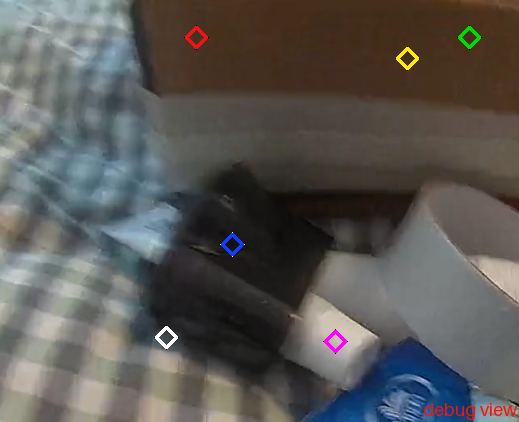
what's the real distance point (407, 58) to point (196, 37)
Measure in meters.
0.067 m
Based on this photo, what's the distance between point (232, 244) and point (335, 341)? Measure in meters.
0.043 m
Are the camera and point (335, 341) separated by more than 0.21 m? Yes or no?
no
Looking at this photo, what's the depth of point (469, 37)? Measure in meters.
0.146 m
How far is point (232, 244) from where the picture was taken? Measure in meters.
0.152 m
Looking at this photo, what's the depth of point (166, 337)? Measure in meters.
0.147 m
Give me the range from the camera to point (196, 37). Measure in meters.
0.155 m
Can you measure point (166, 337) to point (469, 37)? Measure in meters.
0.134 m
